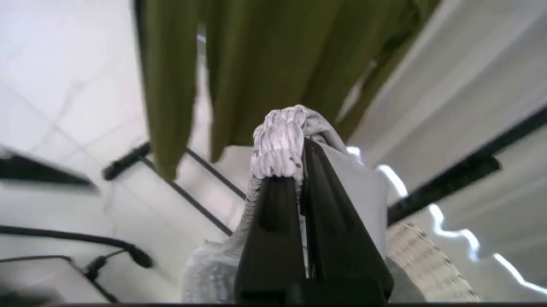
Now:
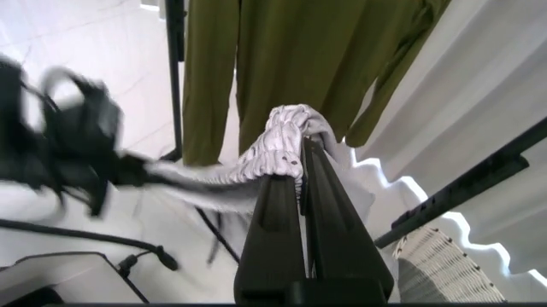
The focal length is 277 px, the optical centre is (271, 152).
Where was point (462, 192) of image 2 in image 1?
[437, 191]
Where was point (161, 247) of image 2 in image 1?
[133, 246]
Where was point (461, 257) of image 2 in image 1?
[433, 251]
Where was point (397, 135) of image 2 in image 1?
[376, 126]
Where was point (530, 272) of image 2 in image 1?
[494, 256]
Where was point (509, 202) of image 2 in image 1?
[480, 192]
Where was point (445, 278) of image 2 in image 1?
[418, 270]
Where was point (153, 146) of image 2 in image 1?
[124, 137]
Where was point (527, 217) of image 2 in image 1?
[495, 206]
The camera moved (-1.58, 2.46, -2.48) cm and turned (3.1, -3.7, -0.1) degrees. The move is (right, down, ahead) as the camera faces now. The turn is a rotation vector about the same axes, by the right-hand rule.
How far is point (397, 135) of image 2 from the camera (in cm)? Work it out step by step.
In image 1: (376, 126)
Lens distortion: small
With the camera's turn undone = (376, 126) rotated by (-3.1, 3.7, 0.1) degrees = (397, 141)
Disparity in y = 141 - 135 = 6 px, too small to triangulate
Depth ≈ 117.1 cm
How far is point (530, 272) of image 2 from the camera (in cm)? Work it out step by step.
In image 1: (494, 256)
Lens distortion: too large to triangulate
Depth ≈ 117.4 cm
